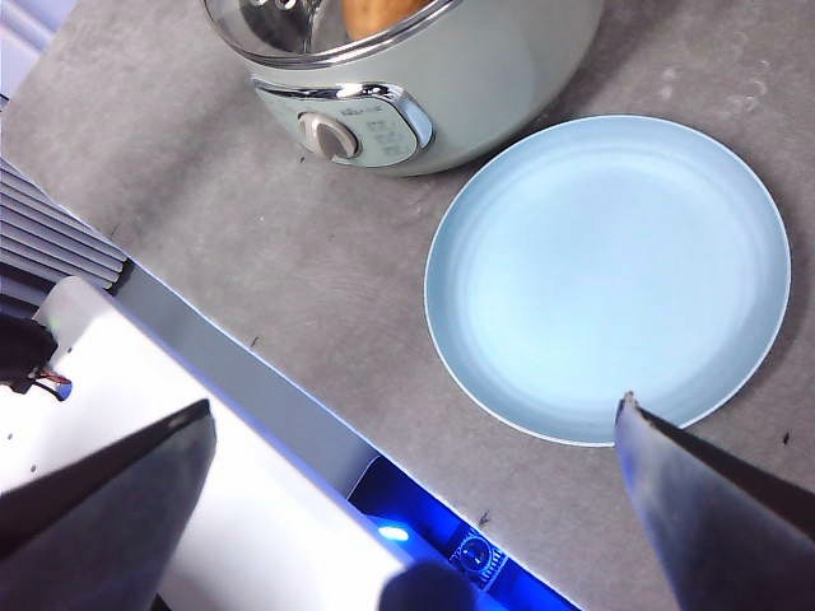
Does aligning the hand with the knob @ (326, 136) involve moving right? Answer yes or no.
no
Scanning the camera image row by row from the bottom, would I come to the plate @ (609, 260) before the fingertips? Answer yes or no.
no
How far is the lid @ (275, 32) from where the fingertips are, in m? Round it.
approx. 0.33 metres
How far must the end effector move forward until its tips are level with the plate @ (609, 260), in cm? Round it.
approx. 22 centimetres
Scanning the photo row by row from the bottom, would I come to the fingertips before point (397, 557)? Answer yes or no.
no
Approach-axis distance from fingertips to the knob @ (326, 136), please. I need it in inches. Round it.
approx. 10 inches
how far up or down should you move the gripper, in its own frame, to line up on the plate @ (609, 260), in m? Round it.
down by 0.03 metres
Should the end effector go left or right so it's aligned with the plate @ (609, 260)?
right
